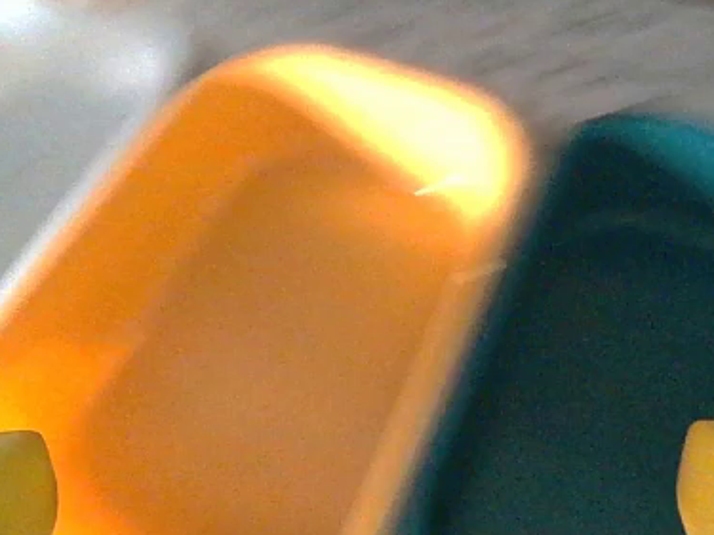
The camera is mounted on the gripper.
**Question:** Suppose the orange bin at 229,351 gets bumped rightward in the photo. Does that move it toward the centre?
A. yes
B. no
**Answer:** A

**Question:** Nudging the orange bin at 229,351 so it sits nearer the image's vertical centre line means moving it which way, left or right?
A. right
B. left
**Answer:** A

